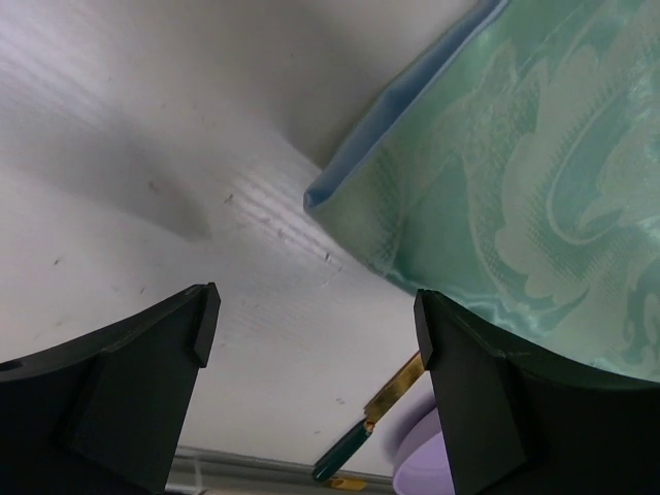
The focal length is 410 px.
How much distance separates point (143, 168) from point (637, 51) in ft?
0.579

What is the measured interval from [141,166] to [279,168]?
0.046 m

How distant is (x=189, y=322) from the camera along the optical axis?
132 mm

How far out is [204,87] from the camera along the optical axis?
122mm

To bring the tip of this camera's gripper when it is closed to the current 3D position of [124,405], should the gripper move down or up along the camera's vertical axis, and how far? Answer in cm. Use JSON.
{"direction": "down", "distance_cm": 1.9}

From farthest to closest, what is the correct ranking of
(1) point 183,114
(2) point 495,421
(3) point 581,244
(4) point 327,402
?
(4) point 327,402
(3) point 581,244
(1) point 183,114
(2) point 495,421

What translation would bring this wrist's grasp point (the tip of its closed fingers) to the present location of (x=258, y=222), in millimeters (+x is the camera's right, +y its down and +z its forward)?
(-22, -28, 10)

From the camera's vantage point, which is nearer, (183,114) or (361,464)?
(183,114)

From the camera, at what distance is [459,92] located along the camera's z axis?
0.130m

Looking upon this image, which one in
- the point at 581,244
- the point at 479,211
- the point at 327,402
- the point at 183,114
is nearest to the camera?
the point at 183,114

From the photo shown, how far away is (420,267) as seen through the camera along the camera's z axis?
0.522ft

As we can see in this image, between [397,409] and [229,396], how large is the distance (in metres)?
0.128

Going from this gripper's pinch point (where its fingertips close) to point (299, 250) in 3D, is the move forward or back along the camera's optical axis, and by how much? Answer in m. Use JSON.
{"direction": "forward", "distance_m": 0.024}

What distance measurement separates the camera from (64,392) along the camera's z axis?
0.071m

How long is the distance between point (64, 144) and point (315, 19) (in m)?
0.085

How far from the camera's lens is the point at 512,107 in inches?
5.62

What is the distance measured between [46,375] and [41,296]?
112 mm

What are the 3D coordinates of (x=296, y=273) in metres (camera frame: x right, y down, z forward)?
(-0.015, 0.010, 0.182)

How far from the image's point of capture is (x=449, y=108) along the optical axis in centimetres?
13.1

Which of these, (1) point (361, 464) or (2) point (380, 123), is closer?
(2) point (380, 123)

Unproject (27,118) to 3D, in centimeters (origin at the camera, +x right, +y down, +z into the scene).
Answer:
(-8.8, -3.9, 11.7)

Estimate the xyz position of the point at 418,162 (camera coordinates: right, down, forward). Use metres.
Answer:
(0.030, -0.030, 0.137)

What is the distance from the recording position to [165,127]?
0.419 ft

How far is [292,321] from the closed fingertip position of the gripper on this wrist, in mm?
58

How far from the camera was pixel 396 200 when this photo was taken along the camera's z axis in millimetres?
140

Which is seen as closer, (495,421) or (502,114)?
(495,421)

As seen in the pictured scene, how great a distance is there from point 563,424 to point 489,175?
115mm
